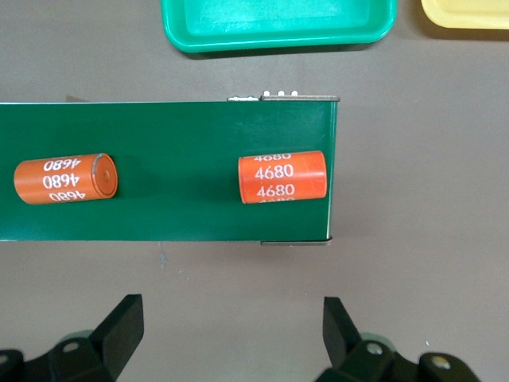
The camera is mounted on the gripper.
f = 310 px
> The green tray @ (278, 24) stays where it is. Does the yellow tray @ (468, 13) need to be moved left or right to reach it?
left
> Determine whether a 20 inches forward translation of the gripper moves the fingertips beyond the point level with the green tray @ (278, 24).
yes
> If the gripper has to get away from the yellow tray @ (468, 13), which way should it move vertically in the image, down or up?
down
> Moving forward 3 inches, would the gripper's fingertips stop short of the yellow tray @ (468, 13)?
yes
